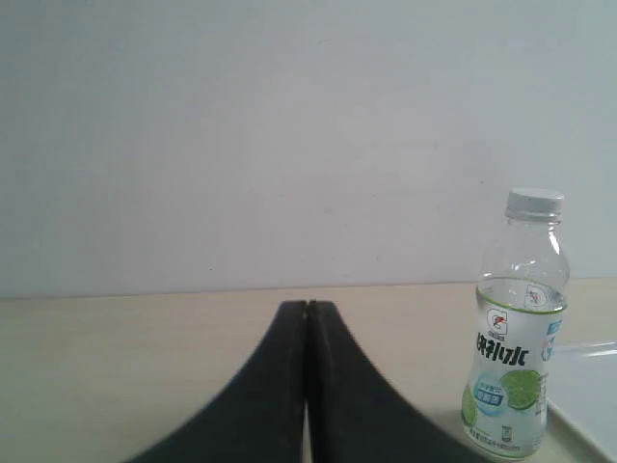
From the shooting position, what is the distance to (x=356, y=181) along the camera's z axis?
68.3 centimetres

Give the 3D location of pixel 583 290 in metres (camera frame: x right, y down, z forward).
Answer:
(0.428, 0.125, 0.742)

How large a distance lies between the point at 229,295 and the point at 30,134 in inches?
13.18

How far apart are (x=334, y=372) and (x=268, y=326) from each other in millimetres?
549

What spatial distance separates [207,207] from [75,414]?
0.982 ft

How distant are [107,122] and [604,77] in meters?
0.688

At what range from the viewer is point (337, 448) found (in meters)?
0.060

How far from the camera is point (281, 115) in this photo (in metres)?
0.636

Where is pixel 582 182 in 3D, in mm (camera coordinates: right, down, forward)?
(424, -42, 737)

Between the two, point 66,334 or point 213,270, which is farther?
point 213,270

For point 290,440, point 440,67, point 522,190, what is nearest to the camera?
point 290,440

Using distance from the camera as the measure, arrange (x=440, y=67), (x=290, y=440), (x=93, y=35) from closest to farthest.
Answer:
(x=290, y=440), (x=93, y=35), (x=440, y=67)

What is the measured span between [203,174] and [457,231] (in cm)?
39.1

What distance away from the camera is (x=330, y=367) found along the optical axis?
0.277 ft

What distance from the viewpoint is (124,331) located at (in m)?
0.594

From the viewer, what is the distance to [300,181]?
0.670 m

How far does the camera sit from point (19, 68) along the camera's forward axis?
57.4 centimetres

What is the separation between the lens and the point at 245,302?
67.8 centimetres

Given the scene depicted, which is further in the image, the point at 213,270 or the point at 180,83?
the point at 213,270

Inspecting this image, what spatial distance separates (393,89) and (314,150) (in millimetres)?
135

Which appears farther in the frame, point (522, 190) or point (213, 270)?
point (213, 270)

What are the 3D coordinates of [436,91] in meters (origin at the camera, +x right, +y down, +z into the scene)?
(0.178, -0.163, 0.655)

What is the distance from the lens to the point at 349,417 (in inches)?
2.72
